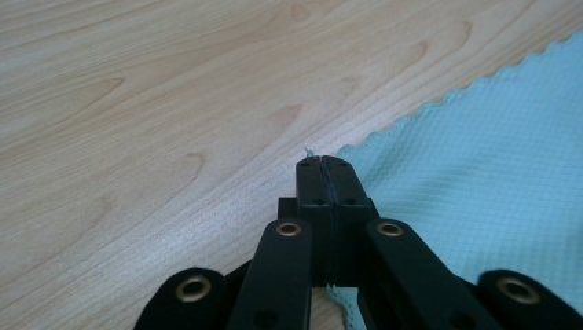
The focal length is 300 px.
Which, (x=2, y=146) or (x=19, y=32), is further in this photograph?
(x=19, y=32)

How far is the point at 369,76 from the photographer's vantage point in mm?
155

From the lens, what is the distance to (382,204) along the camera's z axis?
0.104 meters

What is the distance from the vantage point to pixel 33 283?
0.364ft

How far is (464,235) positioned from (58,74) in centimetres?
20.1

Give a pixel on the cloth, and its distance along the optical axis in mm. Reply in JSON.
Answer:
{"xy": [483, 157], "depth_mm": 118}

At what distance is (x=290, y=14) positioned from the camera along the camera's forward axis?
0.176 metres

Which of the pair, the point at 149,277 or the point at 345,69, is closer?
the point at 149,277

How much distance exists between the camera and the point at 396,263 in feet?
0.200

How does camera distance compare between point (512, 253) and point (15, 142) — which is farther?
point (15, 142)

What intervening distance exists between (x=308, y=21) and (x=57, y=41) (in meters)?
0.143

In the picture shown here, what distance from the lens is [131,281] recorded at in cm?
11.2

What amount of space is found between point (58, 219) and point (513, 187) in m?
0.179

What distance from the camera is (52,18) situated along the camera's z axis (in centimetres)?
17.5

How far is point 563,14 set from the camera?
0.176 meters

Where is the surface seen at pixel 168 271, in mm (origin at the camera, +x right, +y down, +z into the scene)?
(-47, 40, 113)

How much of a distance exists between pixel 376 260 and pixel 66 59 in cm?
18.6

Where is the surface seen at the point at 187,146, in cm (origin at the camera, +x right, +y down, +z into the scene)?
(-4.8, -0.9, 13.7)
